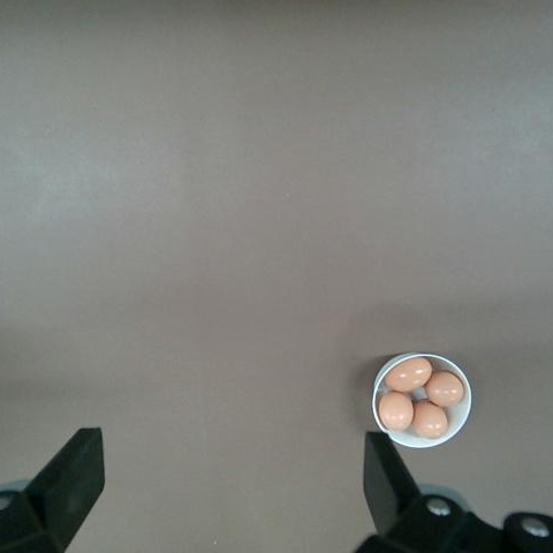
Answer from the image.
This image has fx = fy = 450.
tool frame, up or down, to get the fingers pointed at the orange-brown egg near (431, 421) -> Down
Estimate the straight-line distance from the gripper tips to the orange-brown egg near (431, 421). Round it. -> About 44 cm
